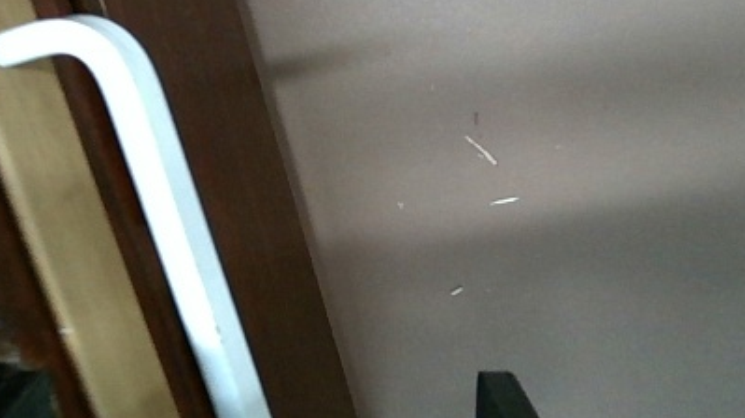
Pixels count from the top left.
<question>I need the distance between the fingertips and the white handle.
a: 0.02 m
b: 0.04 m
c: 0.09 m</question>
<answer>c</answer>
